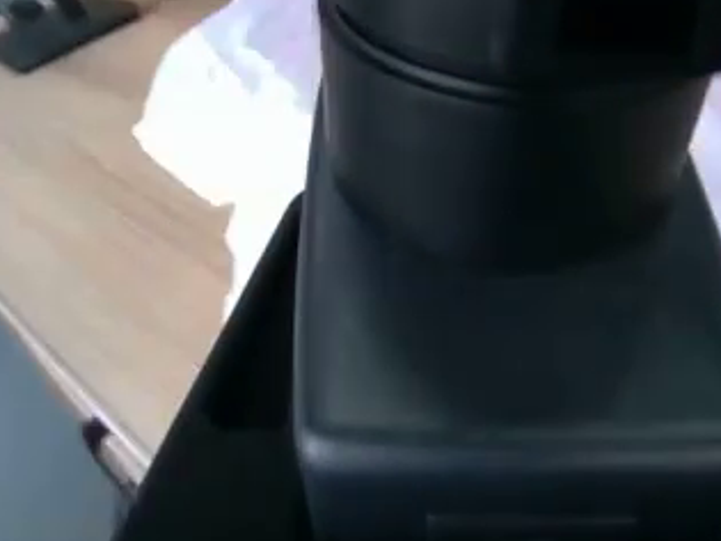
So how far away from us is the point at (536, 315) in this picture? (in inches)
2.6
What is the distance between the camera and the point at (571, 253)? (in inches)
2.7
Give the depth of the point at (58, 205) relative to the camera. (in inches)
22.5
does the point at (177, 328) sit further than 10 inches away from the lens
yes
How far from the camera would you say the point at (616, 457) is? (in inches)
2.4
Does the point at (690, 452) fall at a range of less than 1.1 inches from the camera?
no
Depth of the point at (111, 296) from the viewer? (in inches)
18.2
